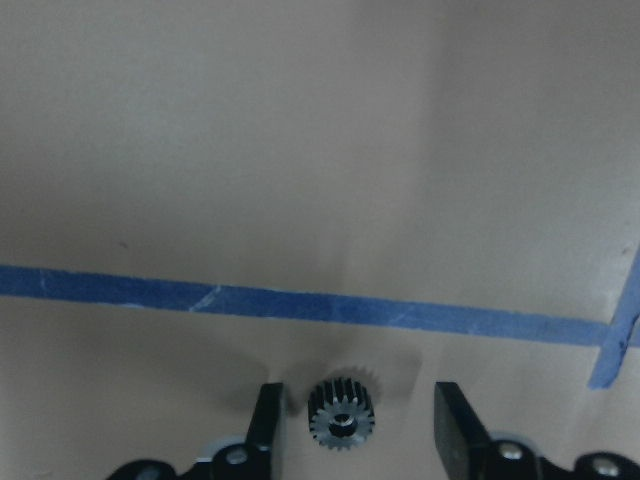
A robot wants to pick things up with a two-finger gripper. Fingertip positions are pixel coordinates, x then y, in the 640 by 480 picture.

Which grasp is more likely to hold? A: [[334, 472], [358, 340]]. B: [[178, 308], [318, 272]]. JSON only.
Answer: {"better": "A", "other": "misses"}

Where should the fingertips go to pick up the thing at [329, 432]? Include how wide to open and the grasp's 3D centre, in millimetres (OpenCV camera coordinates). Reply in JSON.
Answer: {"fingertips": [[276, 420], [404, 399]], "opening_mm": 44, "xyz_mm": [6, 57, 157]}

